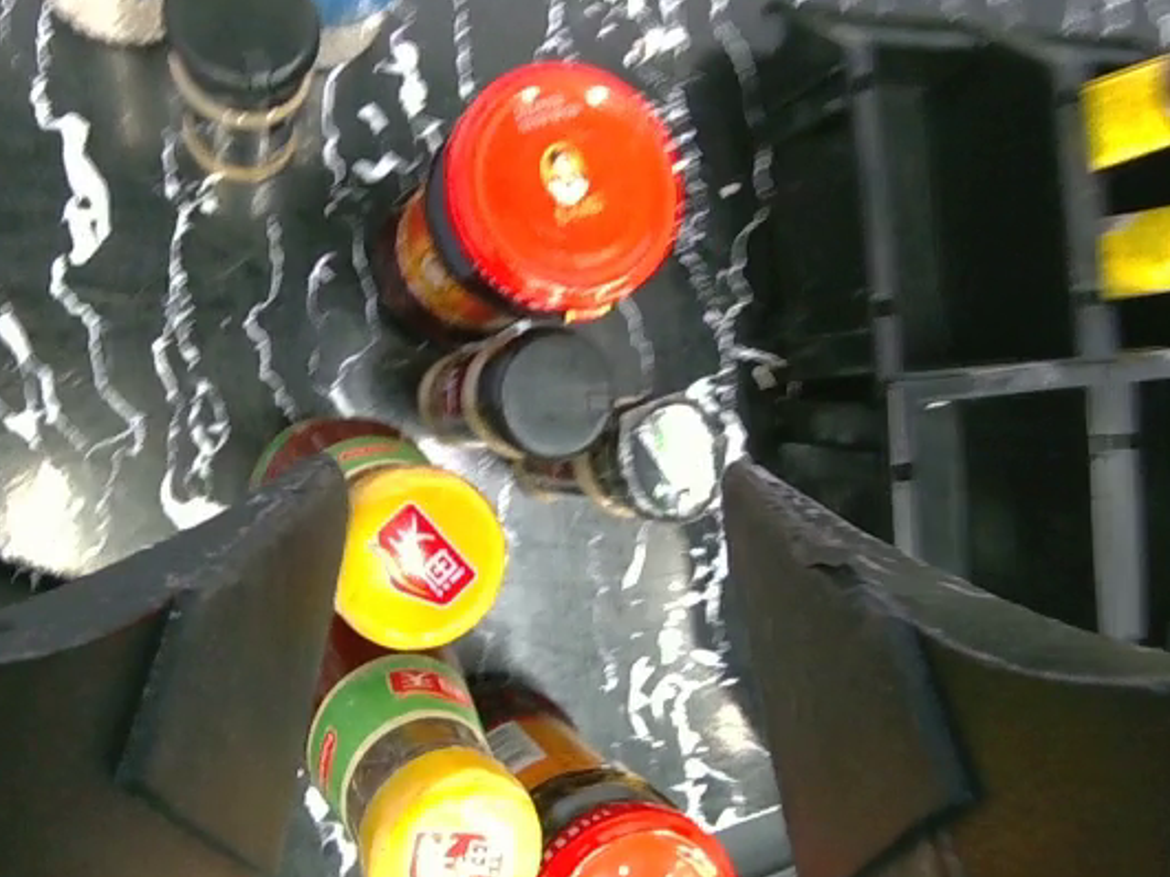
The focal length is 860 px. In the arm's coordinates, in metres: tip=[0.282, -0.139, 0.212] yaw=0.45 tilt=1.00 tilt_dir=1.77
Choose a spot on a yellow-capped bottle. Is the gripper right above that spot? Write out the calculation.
Yellow-capped bottle: at (417, 558)
Spot straight below the gripper: (361, 461)
Gap right in the image ≈ -0.019 m (as if seen from straight overhead; perspective puts the point's pixel right of the landing spot)
Gap up in the image ≈ -0.013 m
Image right, in the arm's axes = (cos(yaw), sin(yaw)) = (cos(0.45), sin(0.45)) = (0.900, 0.435)
Image up, in the arm's axes = (-sin(yaw), cos(yaw)) = (-0.435, 0.900)
Move = gap right × image right + gap up × image up = -0.019 × (0.900, 0.435) + (-0.013) × (-0.435, 0.900) = (-0.011, -0.020) m
Goal = tip + move = (0.282, -0.139) + (-0.011, -0.020) = (0.271, -0.159) m
Distance to move = √((-0.011)² + (-0.020)²) = 0.023 m
Lined up (within 0.02 m)? 0.023 ≥ 0.02, so no
